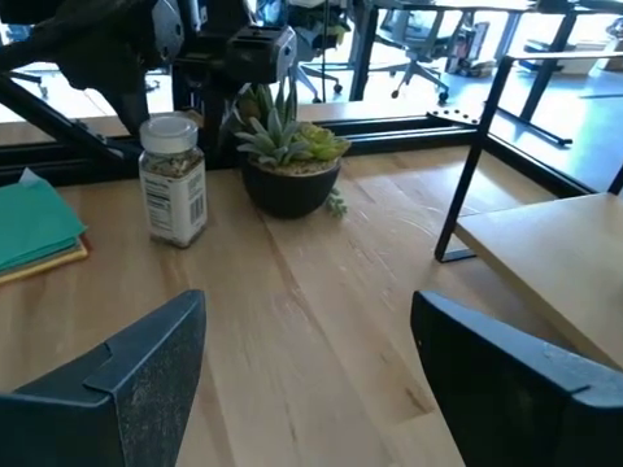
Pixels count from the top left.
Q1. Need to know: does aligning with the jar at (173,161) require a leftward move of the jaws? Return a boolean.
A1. true

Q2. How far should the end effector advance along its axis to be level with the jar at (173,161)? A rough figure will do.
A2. Estimated 242 millimetres.

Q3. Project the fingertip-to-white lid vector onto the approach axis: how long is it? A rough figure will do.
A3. It's 237 millimetres.

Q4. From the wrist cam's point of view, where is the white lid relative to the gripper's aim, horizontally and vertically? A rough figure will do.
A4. Shift 92 millimetres to the left and 16 millimetres up.

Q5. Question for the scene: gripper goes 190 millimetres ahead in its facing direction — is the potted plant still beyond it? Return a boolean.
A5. true

